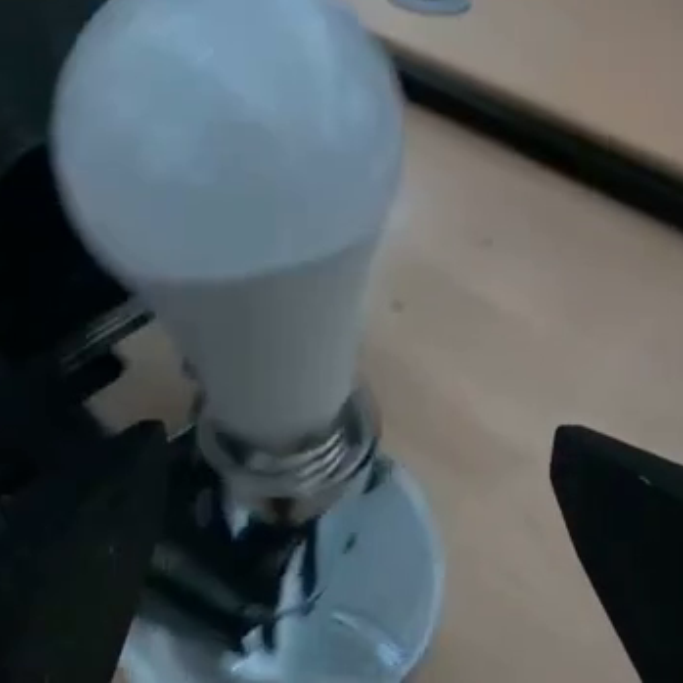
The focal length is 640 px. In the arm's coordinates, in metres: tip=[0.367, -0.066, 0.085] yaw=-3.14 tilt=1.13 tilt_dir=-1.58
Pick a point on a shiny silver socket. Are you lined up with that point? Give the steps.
Shiny silver socket: pixel (292, 460)
Spot straight below the gripper: (334, 635)
Offset right in the image ≈ -0.013 m
Offset up in the image ≈ 0.017 m
Image right, in the arm's axes = (cos(yaw), sin(yaw)) = (cos(-3.14), sin(-3.14)) = (-1.000, -0.002)
Image up, in the arm's axes = (-sin(yaw), cos(yaw)) = (0.002, -1.000)
Move = offset right × image right + offset up × image up = -0.013 × (-1.000, -0.002) + 0.017 × (0.002, -1.000) = (0.013, -0.017) m
Target = tip + move = (0.367, -0.066) + (0.013, -0.017) = (0.380, -0.083) m
Distance to move = √(0.013² + (-0.017)²) = 0.021 m
Lined up (within 0.02 m)? 0.021 ≥ 0.02, so no
